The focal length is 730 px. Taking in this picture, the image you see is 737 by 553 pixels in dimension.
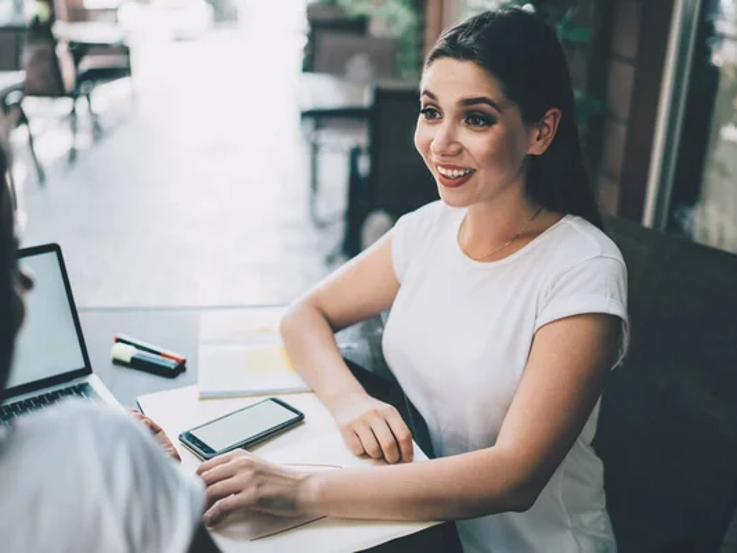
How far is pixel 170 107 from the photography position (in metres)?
6.83

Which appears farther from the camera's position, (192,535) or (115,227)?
(115,227)

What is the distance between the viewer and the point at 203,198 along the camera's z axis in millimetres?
4601

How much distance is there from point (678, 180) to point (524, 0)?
0.80 m

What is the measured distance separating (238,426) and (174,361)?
0.82 feet

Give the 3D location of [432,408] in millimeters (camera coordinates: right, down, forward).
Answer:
(100, 208, 1150)

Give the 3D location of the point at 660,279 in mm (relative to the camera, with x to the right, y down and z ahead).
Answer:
(469, 6, 1180)

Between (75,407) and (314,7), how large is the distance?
550 cm

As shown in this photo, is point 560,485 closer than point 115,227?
Yes

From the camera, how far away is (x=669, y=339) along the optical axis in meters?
1.15

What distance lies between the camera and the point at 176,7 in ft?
35.3

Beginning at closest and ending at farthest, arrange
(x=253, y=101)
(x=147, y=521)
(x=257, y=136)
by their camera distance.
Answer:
1. (x=147, y=521)
2. (x=257, y=136)
3. (x=253, y=101)

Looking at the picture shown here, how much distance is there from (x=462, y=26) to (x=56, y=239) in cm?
336

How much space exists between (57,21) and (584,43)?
634cm

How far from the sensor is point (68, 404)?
0.52 m

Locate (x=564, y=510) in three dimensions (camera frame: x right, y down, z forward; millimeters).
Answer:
(285, 341, 1064)

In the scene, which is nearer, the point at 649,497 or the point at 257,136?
the point at 649,497

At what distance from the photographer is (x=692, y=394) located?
1105 mm

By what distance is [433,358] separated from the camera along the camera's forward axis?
1116mm

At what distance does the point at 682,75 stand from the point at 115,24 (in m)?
5.52

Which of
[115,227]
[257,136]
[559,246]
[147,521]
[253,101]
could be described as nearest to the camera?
[147,521]

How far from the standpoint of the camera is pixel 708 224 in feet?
7.88

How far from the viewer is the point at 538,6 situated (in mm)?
2443
